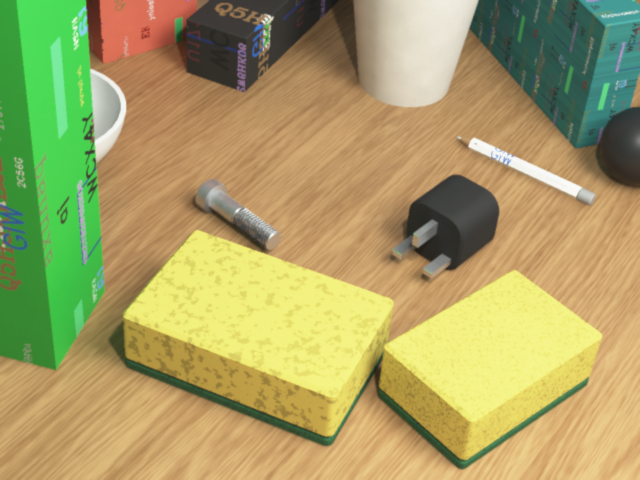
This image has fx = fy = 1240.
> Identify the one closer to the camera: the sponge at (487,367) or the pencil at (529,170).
the sponge
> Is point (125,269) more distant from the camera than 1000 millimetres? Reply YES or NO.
NO
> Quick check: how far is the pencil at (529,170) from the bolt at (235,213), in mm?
189 millimetres
